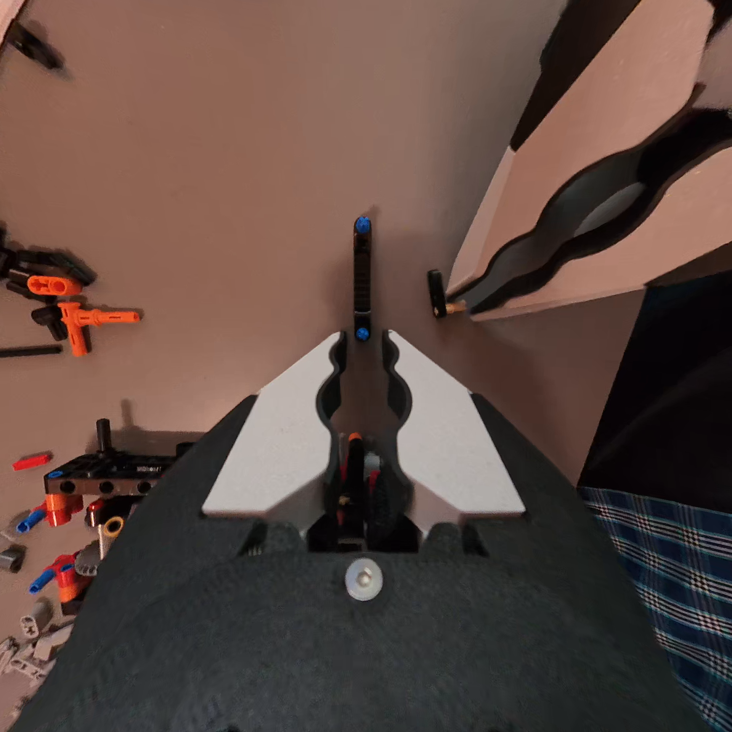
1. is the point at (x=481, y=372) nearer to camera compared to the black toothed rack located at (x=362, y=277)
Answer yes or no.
no
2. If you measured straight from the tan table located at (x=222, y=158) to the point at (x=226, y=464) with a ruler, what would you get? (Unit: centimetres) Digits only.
13.2
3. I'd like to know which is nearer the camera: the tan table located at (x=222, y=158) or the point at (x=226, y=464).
point at (x=226, y=464)
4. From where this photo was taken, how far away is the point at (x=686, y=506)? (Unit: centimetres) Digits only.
15.7
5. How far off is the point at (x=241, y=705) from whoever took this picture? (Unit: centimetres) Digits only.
3.8
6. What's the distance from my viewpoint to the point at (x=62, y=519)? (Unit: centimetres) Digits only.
14.0
